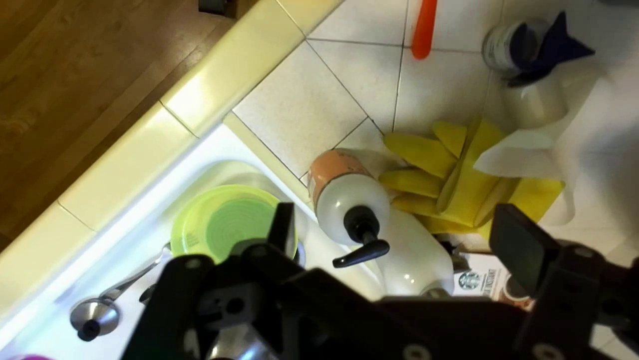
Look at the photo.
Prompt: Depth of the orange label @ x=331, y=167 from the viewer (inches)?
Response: 14.2 in

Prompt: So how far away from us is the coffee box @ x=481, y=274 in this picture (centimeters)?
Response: 48.0 cm

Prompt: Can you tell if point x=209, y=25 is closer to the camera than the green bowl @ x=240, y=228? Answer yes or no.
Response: No

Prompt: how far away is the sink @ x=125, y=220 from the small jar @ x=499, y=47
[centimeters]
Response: 45.6 cm

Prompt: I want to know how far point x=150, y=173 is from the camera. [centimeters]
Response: 39.3 cm

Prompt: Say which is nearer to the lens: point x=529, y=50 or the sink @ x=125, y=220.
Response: Point x=529, y=50

